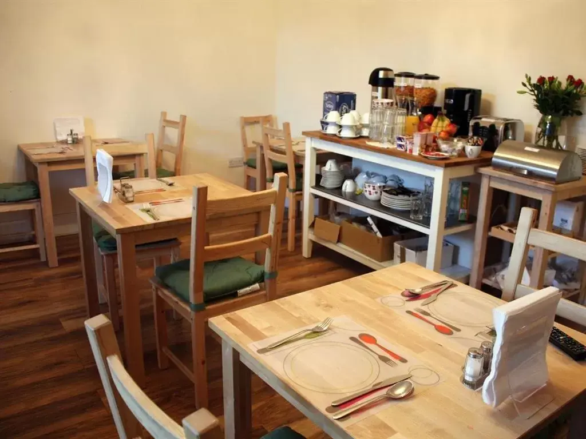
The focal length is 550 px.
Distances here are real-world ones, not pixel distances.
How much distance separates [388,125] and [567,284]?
4.18 feet

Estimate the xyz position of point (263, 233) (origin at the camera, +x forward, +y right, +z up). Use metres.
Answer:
(2.41, -0.13, -0.06)

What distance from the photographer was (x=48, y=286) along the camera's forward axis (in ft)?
10.6

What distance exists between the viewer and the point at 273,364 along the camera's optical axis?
46.5 inches

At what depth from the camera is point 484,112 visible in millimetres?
3102

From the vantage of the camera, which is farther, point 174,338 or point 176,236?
point 174,338

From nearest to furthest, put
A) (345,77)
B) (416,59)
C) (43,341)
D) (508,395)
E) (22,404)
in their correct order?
(508,395)
(22,404)
(43,341)
(416,59)
(345,77)

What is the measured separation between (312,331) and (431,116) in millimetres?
2072

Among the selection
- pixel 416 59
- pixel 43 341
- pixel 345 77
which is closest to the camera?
pixel 43 341

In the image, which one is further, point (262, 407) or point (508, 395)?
point (262, 407)

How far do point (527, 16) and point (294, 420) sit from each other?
2.30m

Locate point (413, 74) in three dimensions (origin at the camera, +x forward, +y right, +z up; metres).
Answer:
(3.23, 0.71, 0.86)

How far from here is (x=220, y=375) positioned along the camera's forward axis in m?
2.37

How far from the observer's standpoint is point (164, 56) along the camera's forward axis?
437cm

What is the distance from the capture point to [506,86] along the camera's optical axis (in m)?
2.97

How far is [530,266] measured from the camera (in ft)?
9.37

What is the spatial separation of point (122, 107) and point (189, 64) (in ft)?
2.20

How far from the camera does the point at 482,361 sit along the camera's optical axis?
3.70 feet

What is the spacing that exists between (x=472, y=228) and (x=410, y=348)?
2.01 m

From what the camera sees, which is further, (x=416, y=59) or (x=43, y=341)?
(x=416, y=59)

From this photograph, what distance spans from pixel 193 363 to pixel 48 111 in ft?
8.37

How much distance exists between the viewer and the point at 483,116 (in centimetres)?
290

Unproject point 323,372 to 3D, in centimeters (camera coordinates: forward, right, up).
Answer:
(116, 6, -32)
